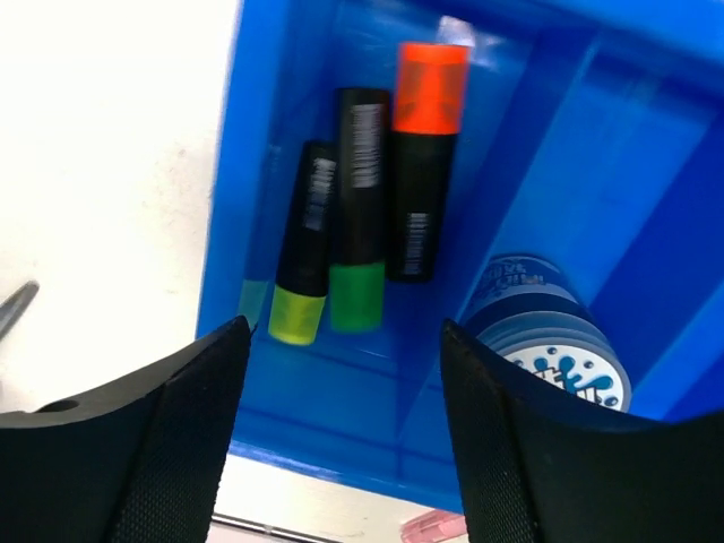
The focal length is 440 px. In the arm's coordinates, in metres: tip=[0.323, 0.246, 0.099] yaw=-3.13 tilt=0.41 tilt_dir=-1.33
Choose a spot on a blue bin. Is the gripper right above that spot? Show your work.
Blue bin: pixel (589, 161)
Going straight down, the gripper lands at: (360, 259)
Gap right in the image ≈ 0.098 m
Gap up in the image ≈ 0.040 m
Image right, in the arm's axes = (cos(yaw), sin(yaw)) = (cos(-3.13), sin(-3.13)) = (-1.000, -0.012)
Image up, in the arm's axes = (-sin(yaw), cos(yaw)) = (0.012, -1.000)
Move = gap right * image right + gap up * image up = 0.098 * (-1.000, -0.012) + 0.040 * (0.012, -1.000) = (-0.098, -0.041) m
Target = tip + move = (0.323, 0.246) + (-0.098, -0.041) = (0.225, 0.205) m
Distance to move = sqrt((-0.098)^2 + (-0.041)^2) = 0.106 m
Lined up (within 0.02 m)? 0.106 >= 0.02, so no
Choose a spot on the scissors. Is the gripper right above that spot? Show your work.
Scissors: pixel (16, 304)
Going straight down, the gripper lands at: (360, 259)
Gap right in the image ≈ -0.211 m
Gap up in the image ≈ -0.055 m
Image right, in the arm's axes = (cos(yaw), sin(yaw)) = (cos(-3.13), sin(-3.13)) = (-1.000, -0.012)
Image up, in the arm's axes = (-sin(yaw), cos(yaw)) = (0.012, -1.000)
Move = gap right * image right + gap up * image up = -0.211 * (-1.000, -0.012) + (-0.055) * (0.012, -1.000) = (0.210, 0.058) m
Target = tip + move = (0.323, 0.246) + (0.210, 0.058) = (0.533, 0.304) m
Distance to move = sqrt(0.210^2 + 0.058^2) = 0.218 m
Lined up (within 0.02 m)? 0.218 >= 0.02, so no
